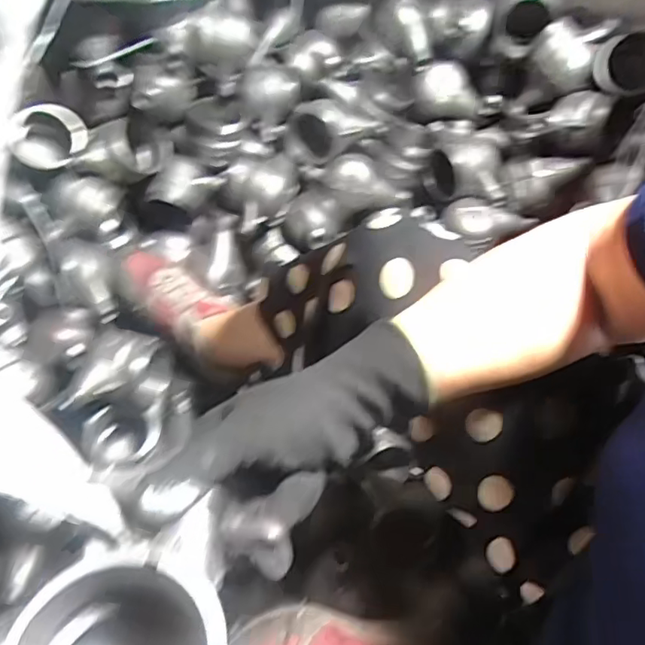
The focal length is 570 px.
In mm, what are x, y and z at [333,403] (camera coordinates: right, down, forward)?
(6, 45, 322)

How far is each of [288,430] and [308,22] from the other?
0.711 m

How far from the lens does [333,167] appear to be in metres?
0.832

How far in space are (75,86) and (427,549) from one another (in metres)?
0.691

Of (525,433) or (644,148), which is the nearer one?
(525,433)

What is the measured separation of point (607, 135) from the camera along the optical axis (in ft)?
2.303

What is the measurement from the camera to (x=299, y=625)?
57.2 centimetres

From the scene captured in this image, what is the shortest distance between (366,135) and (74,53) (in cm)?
39.0

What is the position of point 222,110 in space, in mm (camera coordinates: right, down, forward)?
(-141, -300, 799)

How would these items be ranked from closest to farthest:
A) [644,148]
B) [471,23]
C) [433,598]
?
1. [433,598]
2. [644,148]
3. [471,23]

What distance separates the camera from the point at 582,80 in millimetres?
703

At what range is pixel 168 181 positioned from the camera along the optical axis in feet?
2.605

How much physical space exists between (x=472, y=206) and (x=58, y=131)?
554 mm

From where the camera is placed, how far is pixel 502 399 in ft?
1.312

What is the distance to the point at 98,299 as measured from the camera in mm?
745

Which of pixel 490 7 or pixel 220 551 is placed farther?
pixel 490 7

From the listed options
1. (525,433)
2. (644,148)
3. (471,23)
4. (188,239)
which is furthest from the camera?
(188,239)

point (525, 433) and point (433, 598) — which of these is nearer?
point (525, 433)

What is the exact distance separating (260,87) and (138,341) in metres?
0.384

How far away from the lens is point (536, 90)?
0.744 metres

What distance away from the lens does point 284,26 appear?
31.24 inches

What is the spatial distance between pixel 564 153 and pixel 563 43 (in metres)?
0.136

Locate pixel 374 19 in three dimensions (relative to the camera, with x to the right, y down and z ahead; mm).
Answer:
(78, -457, 835)
